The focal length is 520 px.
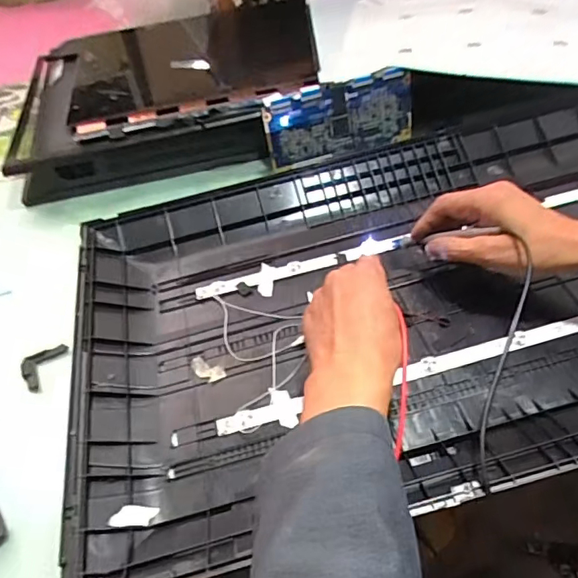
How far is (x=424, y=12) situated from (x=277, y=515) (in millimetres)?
861

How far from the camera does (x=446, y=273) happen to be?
53.9 centimetres

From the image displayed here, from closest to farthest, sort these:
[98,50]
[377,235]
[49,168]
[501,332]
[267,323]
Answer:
[501,332]
[267,323]
[377,235]
[49,168]
[98,50]

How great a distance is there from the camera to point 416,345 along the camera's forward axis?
481mm

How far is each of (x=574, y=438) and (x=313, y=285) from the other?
27.1 cm

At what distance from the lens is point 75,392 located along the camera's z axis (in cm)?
45.5

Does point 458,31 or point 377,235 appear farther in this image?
point 458,31

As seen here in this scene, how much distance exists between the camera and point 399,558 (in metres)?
0.257

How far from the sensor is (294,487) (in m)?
0.284

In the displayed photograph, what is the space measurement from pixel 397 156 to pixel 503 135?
136 mm

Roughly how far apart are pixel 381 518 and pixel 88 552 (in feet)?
0.741

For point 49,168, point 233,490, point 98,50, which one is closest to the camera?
point 233,490

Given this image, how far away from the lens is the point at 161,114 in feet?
2.291

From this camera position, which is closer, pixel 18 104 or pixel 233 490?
pixel 233 490

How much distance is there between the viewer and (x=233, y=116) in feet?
2.266

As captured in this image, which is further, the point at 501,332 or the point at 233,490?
the point at 501,332

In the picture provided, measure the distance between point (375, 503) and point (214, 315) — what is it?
0.303 meters

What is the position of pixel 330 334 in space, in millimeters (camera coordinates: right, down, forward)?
(31, 34, 388)

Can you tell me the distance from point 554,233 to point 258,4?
89.0 centimetres

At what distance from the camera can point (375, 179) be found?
0.625 m

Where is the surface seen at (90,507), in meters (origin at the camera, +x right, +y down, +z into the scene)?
(-0.150, 0.166, 0.390)

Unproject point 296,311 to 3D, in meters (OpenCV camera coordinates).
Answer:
(0.007, 0.023, 0.531)

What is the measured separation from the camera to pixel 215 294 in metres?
0.550
